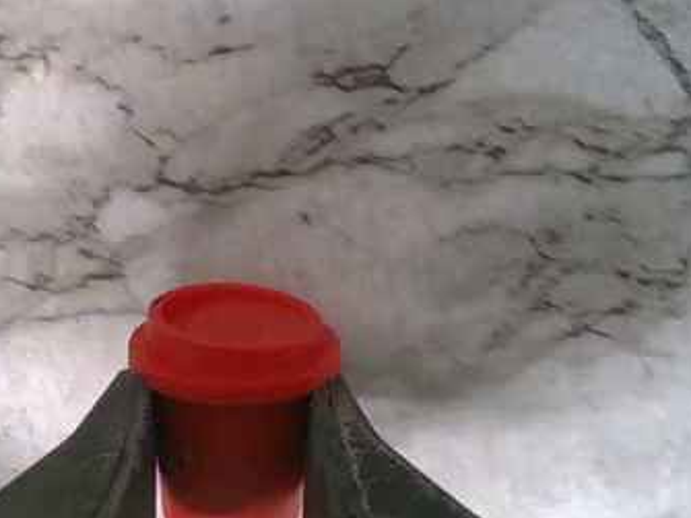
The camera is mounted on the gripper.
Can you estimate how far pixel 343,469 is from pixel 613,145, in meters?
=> Just about 0.078 m.
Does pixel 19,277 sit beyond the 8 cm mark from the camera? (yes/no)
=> Yes
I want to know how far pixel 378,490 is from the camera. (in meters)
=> About 0.090 m from the camera.
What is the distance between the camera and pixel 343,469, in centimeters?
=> 9.6 cm from the camera.
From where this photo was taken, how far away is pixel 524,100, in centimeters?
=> About 14.4 cm.
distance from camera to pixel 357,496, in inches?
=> Around 3.4 in.
